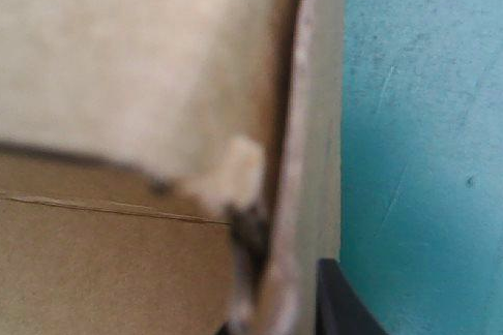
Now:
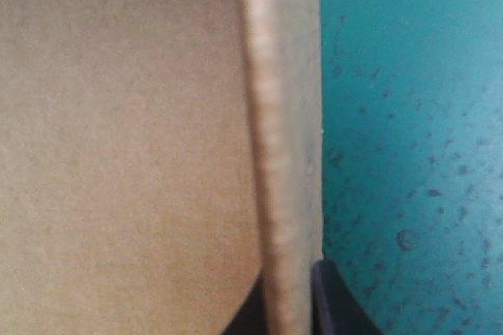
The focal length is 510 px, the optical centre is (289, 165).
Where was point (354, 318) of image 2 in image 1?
on the gripper
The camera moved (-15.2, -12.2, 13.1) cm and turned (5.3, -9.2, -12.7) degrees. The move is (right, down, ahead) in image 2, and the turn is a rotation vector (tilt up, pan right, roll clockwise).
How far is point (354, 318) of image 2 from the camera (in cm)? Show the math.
In image 1: it moves with the camera, so can't triangulate
Depth by eye ~ 9.1 cm
